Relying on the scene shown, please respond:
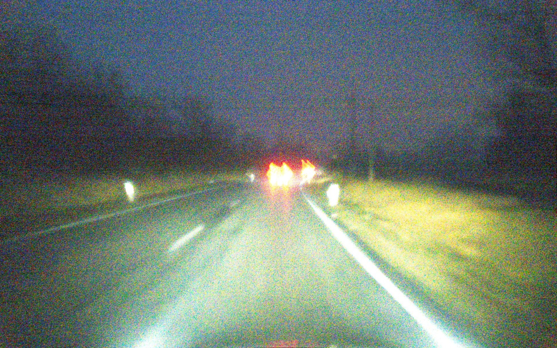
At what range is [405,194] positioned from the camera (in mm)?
21614

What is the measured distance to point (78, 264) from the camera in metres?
7.69

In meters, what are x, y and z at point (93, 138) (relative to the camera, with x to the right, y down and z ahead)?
(-11.43, -1.88, 28.25)

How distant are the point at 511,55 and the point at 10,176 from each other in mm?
23728

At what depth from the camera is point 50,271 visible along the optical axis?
714cm

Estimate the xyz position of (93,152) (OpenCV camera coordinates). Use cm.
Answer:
(-1143, -107, 2818)

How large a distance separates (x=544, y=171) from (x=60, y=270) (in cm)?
2297

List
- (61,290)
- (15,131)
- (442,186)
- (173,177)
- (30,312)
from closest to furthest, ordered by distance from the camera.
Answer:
(30,312)
(61,290)
(15,131)
(442,186)
(173,177)

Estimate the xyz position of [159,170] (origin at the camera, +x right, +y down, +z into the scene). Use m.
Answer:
(-10.97, -0.08, 41.49)

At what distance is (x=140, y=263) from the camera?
7763mm

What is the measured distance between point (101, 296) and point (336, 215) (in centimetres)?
1176

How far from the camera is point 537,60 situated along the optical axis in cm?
2276

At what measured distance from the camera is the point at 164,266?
7781mm

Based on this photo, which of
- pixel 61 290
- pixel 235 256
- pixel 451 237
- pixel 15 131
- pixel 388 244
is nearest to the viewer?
pixel 61 290

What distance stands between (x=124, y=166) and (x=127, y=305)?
30191 mm

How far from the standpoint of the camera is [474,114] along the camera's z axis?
32.5m

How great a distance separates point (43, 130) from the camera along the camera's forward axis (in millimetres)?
25543

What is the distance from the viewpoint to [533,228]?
9448mm

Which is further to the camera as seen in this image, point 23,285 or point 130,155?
point 130,155

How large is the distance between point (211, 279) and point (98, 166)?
24.0 m

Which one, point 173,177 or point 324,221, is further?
point 173,177

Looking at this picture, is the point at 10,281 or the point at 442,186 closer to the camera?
the point at 10,281

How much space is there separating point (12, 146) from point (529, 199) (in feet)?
66.3
